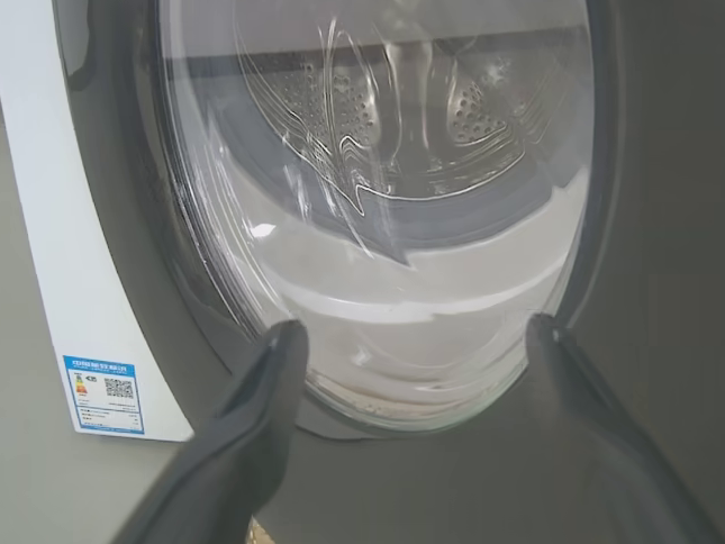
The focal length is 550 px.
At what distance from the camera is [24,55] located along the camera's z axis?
15.57 inches

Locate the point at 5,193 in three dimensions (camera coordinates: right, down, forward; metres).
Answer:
(-0.585, -0.130, 0.976)

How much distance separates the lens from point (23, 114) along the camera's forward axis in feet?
1.376

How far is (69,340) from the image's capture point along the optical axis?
1.770 feet

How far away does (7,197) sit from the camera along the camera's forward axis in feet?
3.190

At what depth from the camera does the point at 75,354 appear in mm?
549

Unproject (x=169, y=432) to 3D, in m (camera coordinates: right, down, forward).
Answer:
(-0.196, 0.163, 0.609)

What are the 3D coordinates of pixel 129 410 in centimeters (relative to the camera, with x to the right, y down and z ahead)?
(-22.8, 13.7, 59.3)

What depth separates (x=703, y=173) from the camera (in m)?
0.112

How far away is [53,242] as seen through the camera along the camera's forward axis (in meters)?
0.479

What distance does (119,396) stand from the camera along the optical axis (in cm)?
58.1

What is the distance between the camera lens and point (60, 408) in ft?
2.159
